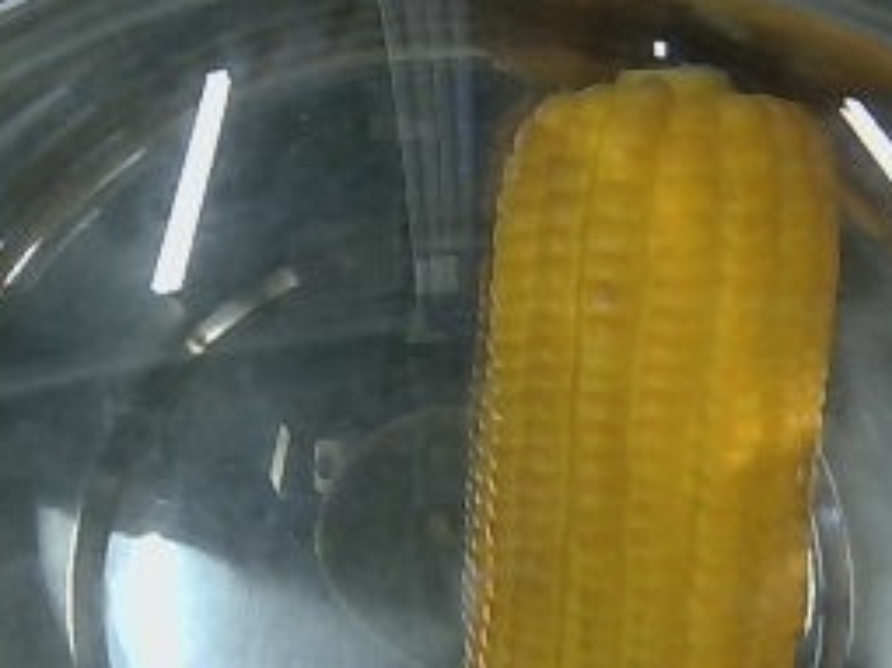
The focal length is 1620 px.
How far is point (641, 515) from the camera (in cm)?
22.6
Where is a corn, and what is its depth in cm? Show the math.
Pixel: (662, 285)
Edges: (473, 431), (810, 463)
Apparent span = √((810 − 473)² + (463 − 431)²) = 339 px
True span ≈ 5.0 cm
Depth = focal length × true span / apparent span = 1620 × 5.0 / 339 = 23.9 cm
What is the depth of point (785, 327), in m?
0.222
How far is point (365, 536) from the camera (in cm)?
29.4
